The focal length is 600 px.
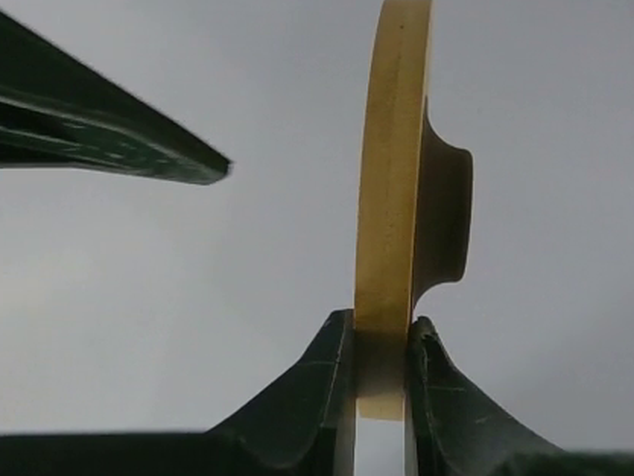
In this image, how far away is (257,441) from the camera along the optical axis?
0.074m

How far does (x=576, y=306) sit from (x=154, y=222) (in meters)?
0.459

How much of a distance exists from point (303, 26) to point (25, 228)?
37.2 cm

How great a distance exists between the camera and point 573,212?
58.4 cm

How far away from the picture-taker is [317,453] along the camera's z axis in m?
0.068

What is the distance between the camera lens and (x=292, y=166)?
623mm

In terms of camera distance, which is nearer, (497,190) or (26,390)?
(497,190)

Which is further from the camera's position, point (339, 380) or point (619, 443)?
point (619, 443)

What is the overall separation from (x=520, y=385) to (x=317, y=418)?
611mm

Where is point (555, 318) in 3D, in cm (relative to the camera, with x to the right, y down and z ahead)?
(25.5, 8.6, 61.1)

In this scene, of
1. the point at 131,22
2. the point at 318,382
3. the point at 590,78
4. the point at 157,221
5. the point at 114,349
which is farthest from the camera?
the point at 114,349

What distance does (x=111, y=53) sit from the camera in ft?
2.052

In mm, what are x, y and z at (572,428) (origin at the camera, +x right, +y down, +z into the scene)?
(286, 213, 634)

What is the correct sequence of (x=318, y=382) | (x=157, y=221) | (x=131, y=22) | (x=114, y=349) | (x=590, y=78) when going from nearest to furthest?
(x=318, y=382), (x=590, y=78), (x=131, y=22), (x=157, y=221), (x=114, y=349)

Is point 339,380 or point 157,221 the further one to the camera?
point 157,221

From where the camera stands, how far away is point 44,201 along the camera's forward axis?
66.5cm

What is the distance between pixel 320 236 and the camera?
634mm

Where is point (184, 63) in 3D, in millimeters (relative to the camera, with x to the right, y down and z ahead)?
(-131, -175, 615)

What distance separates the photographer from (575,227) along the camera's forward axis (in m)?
0.587

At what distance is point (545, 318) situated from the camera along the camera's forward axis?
61.3 centimetres

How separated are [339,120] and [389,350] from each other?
1.647 feet

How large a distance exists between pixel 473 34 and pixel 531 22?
55 millimetres

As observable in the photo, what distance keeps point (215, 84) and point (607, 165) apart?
1.320 feet
